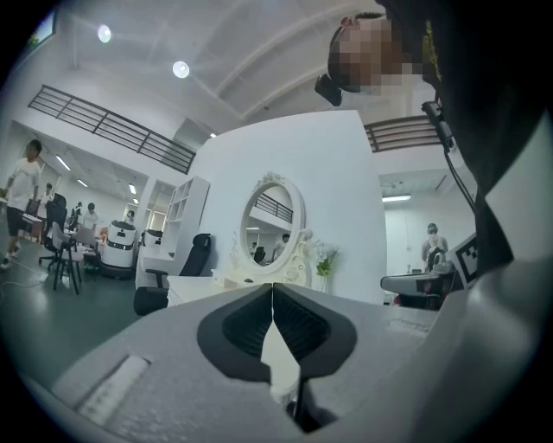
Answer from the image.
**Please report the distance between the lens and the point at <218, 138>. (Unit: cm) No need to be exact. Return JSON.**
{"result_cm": 254}

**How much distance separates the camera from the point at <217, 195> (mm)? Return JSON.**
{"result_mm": 1556}

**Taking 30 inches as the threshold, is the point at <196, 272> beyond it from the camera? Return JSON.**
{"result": true}

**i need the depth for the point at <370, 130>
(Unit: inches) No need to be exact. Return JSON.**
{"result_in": 87}

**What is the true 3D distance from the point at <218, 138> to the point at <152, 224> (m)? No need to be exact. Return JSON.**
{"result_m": 3.30}

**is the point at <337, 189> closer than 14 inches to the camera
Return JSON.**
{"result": false}

